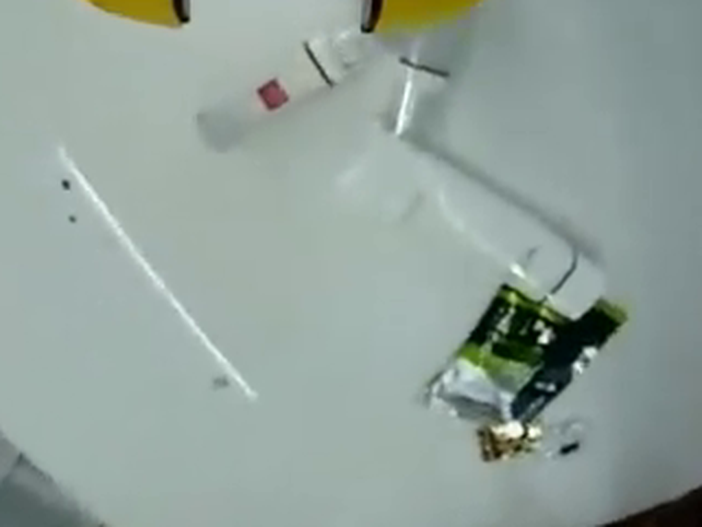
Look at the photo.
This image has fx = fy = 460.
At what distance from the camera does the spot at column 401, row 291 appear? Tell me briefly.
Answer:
33.4 cm from the camera.
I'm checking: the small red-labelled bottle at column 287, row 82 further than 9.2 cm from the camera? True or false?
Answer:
True.
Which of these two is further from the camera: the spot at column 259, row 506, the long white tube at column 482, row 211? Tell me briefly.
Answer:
The spot at column 259, row 506 is further away.
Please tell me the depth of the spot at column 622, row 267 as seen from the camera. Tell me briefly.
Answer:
30.2 cm from the camera.
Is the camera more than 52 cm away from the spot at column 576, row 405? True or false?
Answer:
False.
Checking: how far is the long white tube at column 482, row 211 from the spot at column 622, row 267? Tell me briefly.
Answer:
Close to 13.1 cm.
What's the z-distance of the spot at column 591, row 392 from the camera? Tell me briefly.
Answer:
The camera is 37.4 cm from the spot at column 591, row 392.
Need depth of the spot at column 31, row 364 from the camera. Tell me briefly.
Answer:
It's about 46.7 cm away.
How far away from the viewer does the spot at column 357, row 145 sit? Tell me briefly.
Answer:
Depth: 27.6 cm.
